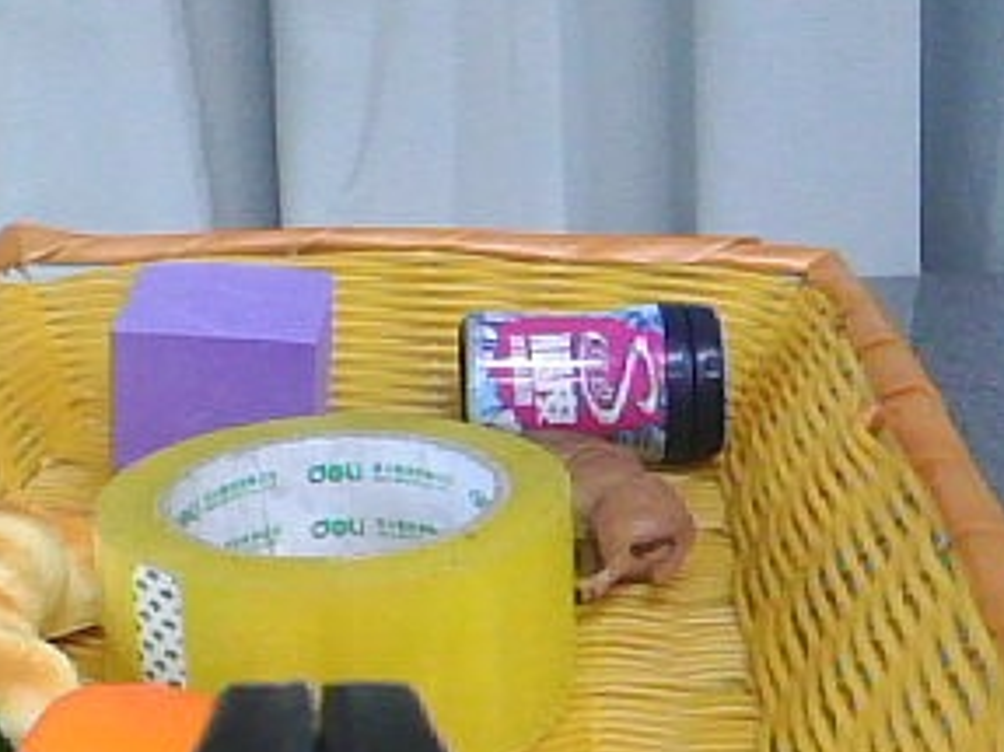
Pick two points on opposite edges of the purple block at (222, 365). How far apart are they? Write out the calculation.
True size ≈ 6.2 cm
Edge pixels: (113, 365), (330, 365)
Size in the image = 330 − 113 = 217 px
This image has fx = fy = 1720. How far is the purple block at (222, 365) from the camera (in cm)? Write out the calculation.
Distance = focal length × true size / size in the image = 1720 × 6.2 / 217 = 49.1 cm
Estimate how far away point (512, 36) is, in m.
0.725
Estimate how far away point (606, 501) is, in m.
0.444
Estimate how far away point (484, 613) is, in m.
0.351
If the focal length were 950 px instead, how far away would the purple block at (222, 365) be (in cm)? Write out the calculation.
Distance = focal length × true size / size in the image = 950 × 6.2 / 217 = 27.1 cm
